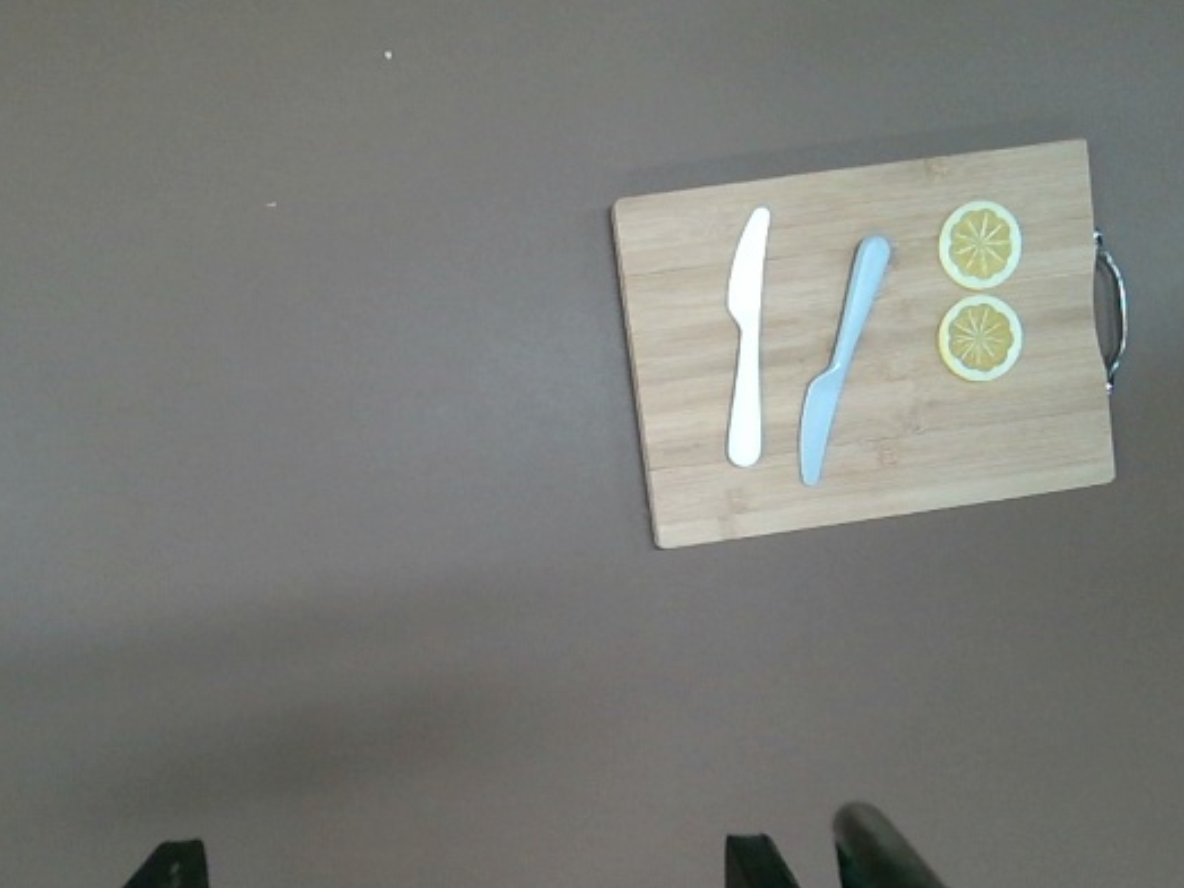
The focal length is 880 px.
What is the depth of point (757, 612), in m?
0.62
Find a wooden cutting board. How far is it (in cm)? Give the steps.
Pixel: (922, 438)
Opposite edges: (635, 374), (1092, 314)
Size in the image = sqrt((1092 - 635)**2 + (374 - 314)**2) = 461 px
Actual size ~ 32.4 cm
Distance from the camera = focal length * actual size / size in the image = 880 * 32.4 / 461 = 61.8 cm
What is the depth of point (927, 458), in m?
0.60
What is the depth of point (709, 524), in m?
0.60
